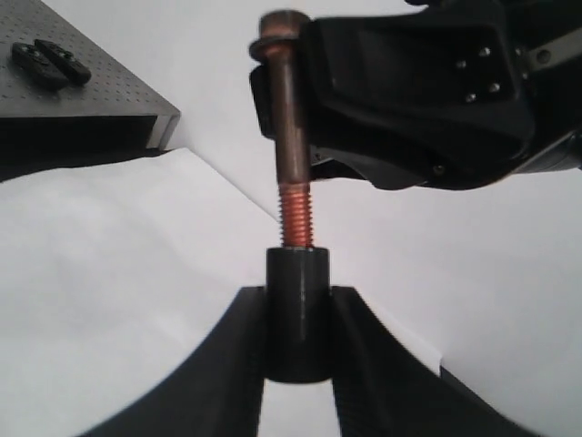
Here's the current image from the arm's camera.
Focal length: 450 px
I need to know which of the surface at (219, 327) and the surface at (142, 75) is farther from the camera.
the surface at (142, 75)
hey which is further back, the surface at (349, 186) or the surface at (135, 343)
the surface at (349, 186)
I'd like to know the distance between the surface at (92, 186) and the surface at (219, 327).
~590 mm
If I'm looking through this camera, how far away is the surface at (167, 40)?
~830 mm
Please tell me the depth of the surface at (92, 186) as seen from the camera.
~621 mm
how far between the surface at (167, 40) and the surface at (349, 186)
~429 mm
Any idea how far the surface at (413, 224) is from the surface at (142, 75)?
~579 mm
